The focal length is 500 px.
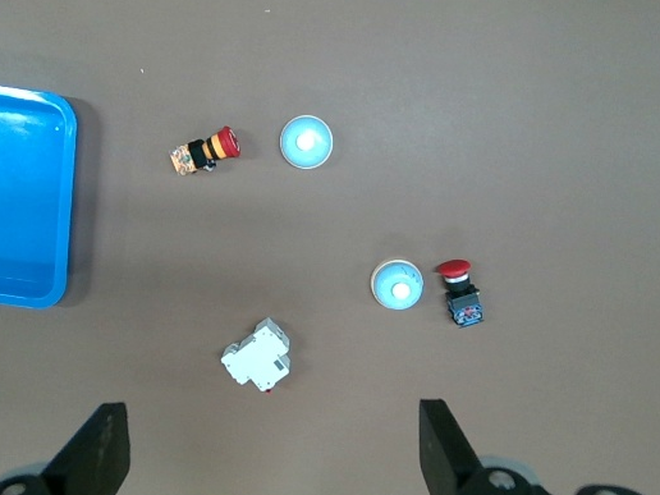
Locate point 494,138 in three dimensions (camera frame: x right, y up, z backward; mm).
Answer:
(200, 133, -608)

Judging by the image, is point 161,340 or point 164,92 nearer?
point 164,92

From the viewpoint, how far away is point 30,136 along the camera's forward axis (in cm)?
58.5

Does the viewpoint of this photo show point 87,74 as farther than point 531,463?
No

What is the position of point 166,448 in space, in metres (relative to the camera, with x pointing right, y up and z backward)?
(-0.222, -0.272, -0.668)

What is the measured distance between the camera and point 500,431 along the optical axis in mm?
678

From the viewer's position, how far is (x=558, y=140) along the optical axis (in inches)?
24.05

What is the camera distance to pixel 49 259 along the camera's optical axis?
2.012 feet

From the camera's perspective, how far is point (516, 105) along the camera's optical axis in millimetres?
602

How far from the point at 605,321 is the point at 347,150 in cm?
40.0

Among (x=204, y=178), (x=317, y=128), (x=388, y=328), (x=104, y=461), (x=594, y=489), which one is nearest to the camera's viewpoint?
(x=594, y=489)

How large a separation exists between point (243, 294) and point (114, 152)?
0.785 ft

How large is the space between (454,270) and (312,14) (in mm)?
349

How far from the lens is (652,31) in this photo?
1.941 ft

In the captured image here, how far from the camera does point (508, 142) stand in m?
0.61

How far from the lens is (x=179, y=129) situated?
59.3 cm

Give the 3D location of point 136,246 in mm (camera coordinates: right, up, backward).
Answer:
(-246, 2, -617)

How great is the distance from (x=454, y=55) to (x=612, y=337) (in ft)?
1.35

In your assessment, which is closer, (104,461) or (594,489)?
(594,489)

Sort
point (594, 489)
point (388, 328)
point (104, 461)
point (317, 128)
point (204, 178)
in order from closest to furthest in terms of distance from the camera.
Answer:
1. point (594, 489)
2. point (104, 461)
3. point (317, 128)
4. point (204, 178)
5. point (388, 328)

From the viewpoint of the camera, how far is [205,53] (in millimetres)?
578

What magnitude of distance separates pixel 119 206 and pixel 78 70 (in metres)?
0.17

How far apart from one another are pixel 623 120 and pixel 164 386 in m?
0.67
